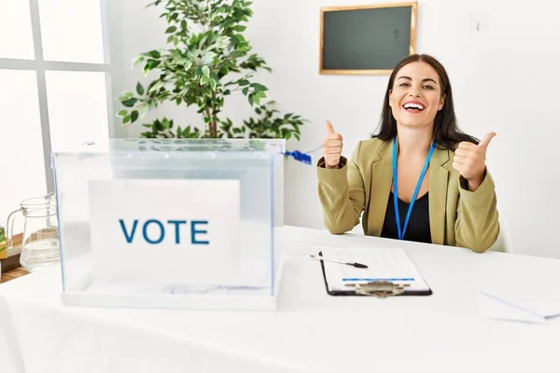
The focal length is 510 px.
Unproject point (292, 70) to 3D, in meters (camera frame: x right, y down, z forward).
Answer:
(0.07, -0.63, 2.75)

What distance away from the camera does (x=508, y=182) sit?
2.40 m

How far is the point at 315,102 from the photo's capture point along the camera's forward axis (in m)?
2.73

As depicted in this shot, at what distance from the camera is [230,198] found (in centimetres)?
89

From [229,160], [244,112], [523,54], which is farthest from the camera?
[244,112]

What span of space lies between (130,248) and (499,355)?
2.13 feet

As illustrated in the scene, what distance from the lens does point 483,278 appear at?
108 cm

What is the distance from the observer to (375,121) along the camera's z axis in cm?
262

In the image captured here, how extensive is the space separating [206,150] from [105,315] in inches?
14.0

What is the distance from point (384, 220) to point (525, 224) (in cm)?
117

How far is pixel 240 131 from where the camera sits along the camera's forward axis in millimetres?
2701

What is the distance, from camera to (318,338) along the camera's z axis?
0.83 meters

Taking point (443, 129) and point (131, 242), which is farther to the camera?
point (443, 129)

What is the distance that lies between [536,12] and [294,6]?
1160 mm

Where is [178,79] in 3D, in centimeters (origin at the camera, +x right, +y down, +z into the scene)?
(-48, -51, 239)

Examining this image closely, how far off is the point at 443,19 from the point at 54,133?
197 centimetres

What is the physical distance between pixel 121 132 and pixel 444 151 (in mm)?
2062

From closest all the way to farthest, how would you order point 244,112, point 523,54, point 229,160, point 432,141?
1. point 229,160
2. point 432,141
3. point 523,54
4. point 244,112

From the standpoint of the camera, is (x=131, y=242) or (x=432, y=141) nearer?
(x=131, y=242)

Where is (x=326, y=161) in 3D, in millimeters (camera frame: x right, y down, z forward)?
(127, -68, 1388)

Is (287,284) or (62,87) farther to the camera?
(62,87)

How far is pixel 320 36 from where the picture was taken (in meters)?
2.63

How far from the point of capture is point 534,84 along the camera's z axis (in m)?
2.25
